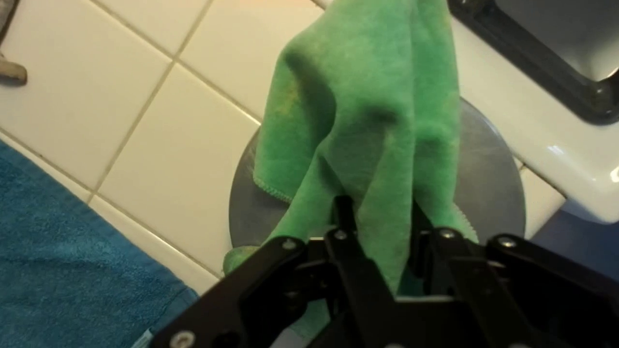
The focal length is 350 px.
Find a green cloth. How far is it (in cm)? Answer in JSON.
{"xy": [360, 140], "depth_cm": 14.5}
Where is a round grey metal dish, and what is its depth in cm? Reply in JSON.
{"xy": [257, 215], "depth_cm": 21.8}
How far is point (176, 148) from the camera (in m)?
0.246
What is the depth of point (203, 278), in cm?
26.2
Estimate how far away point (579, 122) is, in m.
0.228
